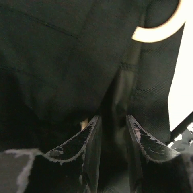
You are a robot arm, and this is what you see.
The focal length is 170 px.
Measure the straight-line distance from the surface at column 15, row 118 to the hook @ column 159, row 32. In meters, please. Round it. 0.13 meters
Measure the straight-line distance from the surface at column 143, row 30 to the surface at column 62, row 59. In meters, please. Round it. 0.07 meters
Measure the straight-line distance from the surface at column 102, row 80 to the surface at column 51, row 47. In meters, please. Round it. 0.04 meters
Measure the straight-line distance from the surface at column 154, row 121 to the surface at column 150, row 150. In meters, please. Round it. 0.09 meters
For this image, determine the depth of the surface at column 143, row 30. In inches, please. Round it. 5 inches
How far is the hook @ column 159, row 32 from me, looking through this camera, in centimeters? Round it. 13 centimeters
